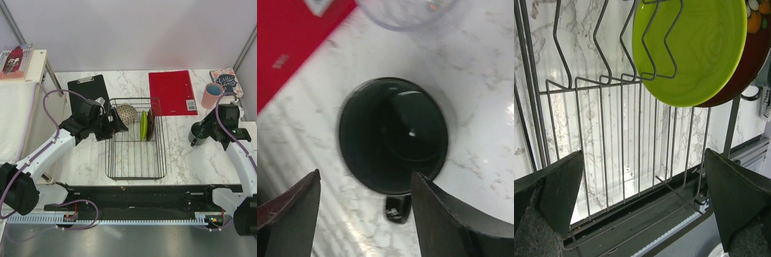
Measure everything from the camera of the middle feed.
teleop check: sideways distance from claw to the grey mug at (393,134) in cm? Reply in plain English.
It comes to 2.9 cm to the right.
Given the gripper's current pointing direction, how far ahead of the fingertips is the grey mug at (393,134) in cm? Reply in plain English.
10.8 cm from the fingertips.
